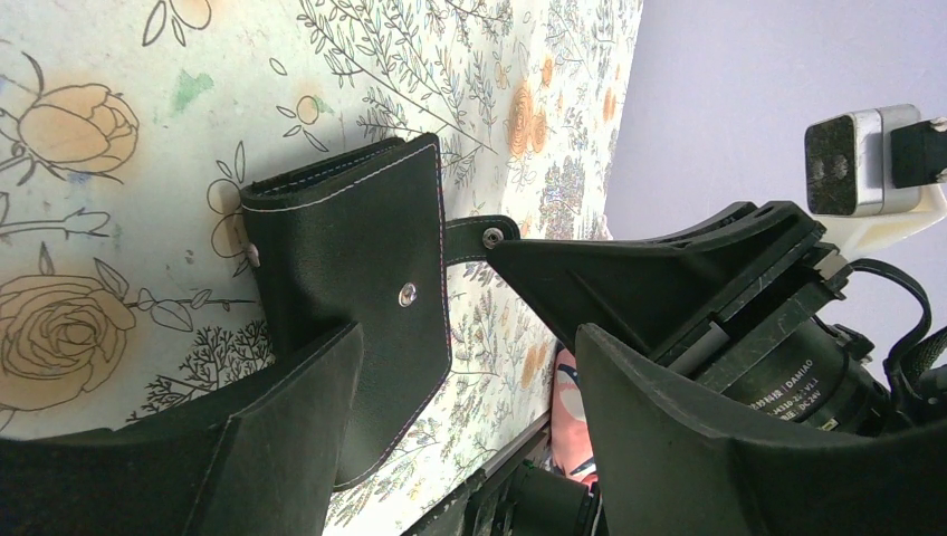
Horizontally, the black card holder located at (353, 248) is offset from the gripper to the left.
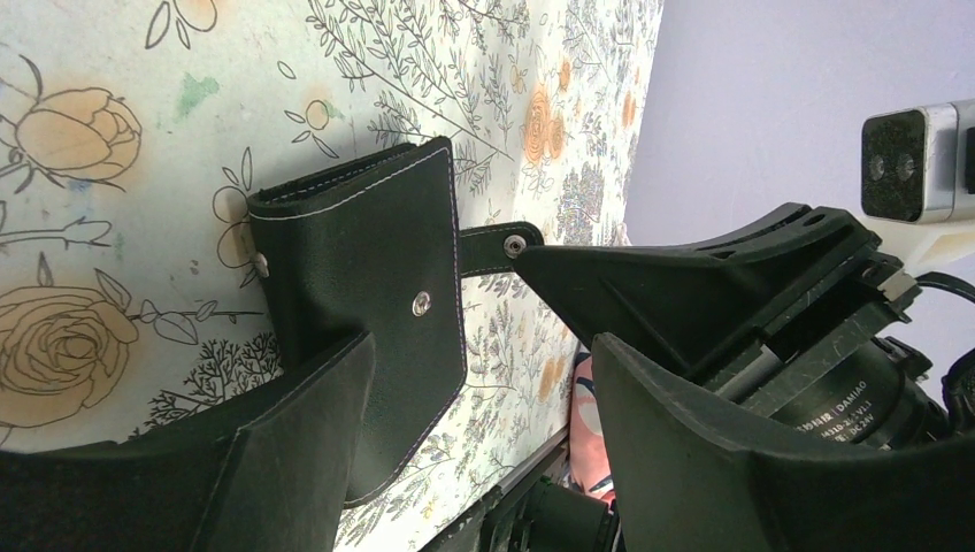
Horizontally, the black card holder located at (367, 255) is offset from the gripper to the left.
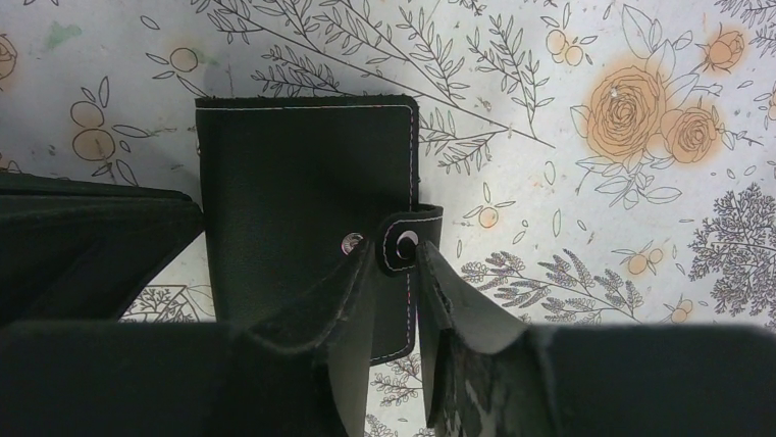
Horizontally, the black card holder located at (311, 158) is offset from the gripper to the left.
